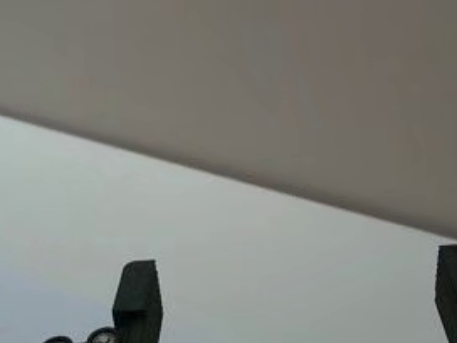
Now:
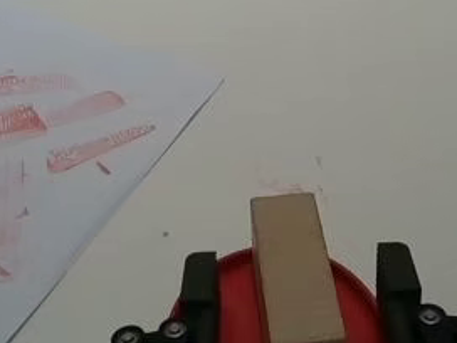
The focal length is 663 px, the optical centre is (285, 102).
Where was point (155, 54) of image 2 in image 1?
[169, 327]
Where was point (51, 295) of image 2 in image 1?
out of view
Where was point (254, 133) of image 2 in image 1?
out of view
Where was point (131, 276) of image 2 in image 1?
out of view
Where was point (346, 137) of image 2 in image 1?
out of view
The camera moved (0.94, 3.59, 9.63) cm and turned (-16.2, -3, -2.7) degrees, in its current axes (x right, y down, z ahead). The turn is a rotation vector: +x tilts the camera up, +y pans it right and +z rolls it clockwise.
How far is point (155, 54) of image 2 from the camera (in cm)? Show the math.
Same point in image 1: (169, 327)
Lens distortion: small
Corrected for the turn = (169, 327) rotated by (16.2, 3, 2.7) degrees = (204, 126)
Parallax in y = 126 − 54 = 72 px
Pixels from centre = 126 − 102 = 24 px
Depth = (focal length × move down − pixels from centre × move ahead) ÷ parallax = (663 × 3.59 − 24 × 9.63) ÷ 72 = (2380.17 − 231.12) ÷ 72 = 2149.05 ÷ 72 = 29.8 cm
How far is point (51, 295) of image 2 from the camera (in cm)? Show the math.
Same point in image 1: out of view, so can't triangulate
Depth ≈ 20.5 cm
